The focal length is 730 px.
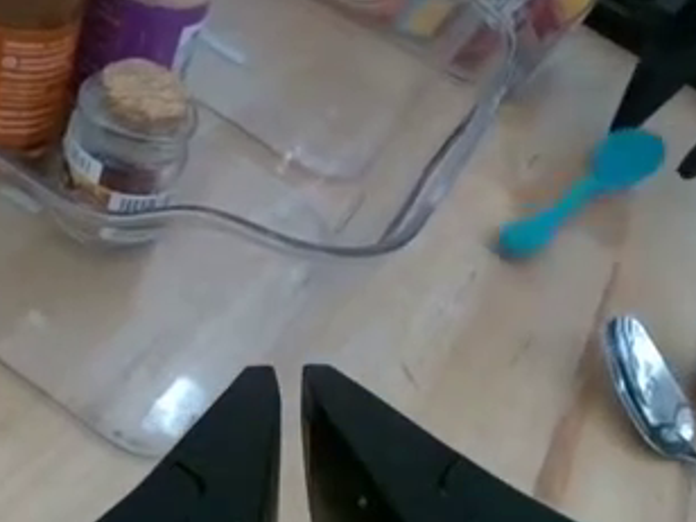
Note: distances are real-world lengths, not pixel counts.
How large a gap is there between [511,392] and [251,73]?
20.3cm

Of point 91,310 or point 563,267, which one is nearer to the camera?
point 91,310

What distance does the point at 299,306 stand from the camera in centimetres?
28.2

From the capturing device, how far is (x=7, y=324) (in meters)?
0.216

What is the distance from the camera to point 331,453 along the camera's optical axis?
8.8 centimetres

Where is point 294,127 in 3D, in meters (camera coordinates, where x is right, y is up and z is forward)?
(-0.027, 0.066, 0.364)

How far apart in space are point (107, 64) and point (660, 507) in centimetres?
26.2

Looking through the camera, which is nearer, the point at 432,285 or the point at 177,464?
the point at 177,464

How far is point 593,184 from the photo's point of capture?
0.439 meters

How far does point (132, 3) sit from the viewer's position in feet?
0.774

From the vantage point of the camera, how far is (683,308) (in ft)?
1.332

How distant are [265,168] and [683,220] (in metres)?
0.278

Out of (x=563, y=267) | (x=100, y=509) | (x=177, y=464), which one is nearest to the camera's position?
(x=177, y=464)

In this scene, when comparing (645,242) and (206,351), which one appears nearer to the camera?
(206,351)

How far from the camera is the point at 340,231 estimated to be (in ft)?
1.061

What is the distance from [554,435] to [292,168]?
0.513 ft

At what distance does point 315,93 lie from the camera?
393 millimetres

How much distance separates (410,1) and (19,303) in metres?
0.292

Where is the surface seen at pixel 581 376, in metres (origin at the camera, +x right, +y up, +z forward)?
(0.096, -0.049, 0.331)

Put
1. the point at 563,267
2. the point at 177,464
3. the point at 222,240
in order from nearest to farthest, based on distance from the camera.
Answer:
the point at 177,464, the point at 222,240, the point at 563,267

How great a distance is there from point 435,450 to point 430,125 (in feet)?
1.177

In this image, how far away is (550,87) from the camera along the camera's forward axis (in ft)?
1.750

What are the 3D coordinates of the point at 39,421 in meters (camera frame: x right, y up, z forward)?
(-0.089, -0.047, 0.200)
